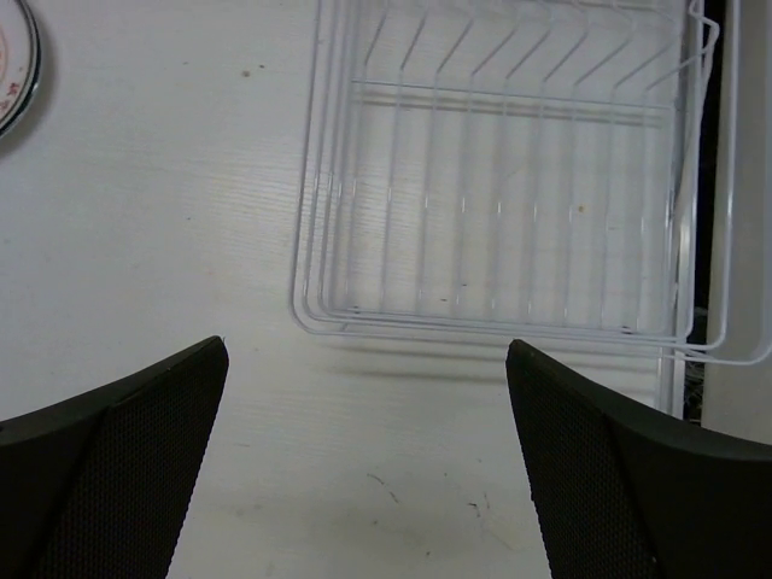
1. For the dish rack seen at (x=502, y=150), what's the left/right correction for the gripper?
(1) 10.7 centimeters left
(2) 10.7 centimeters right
2
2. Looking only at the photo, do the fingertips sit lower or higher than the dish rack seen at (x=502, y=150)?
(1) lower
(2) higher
1
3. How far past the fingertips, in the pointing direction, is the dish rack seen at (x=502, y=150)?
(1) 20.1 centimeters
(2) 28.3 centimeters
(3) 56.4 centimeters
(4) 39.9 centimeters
2
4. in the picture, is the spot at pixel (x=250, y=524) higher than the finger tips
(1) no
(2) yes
1
